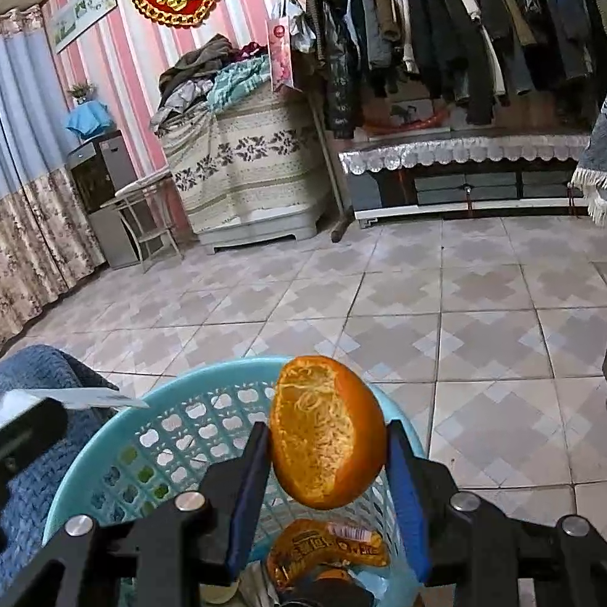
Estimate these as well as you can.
From where this photo was taken, how far away is the snack wrapper at <324, 549> (inches)?
=> about 13.2 in
What is the direct line distance between the orange peel at <327, 431> and the snack wrapper at <324, 549> (inches)?
=> about 11.7 in
How wide does the orange peel at <327, 431> measure (inches)?
=> about 1.3 in
